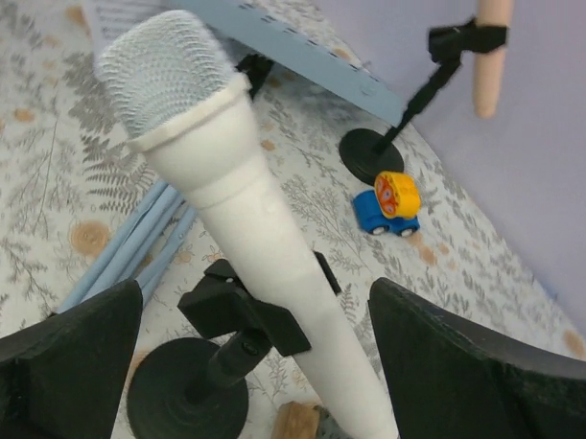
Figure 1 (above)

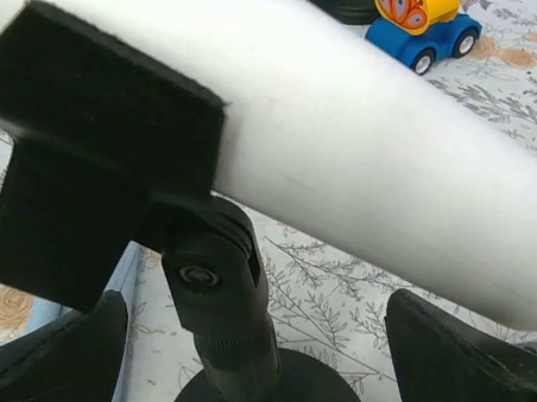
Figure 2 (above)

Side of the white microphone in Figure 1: left.
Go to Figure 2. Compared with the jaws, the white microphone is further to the right in the image.
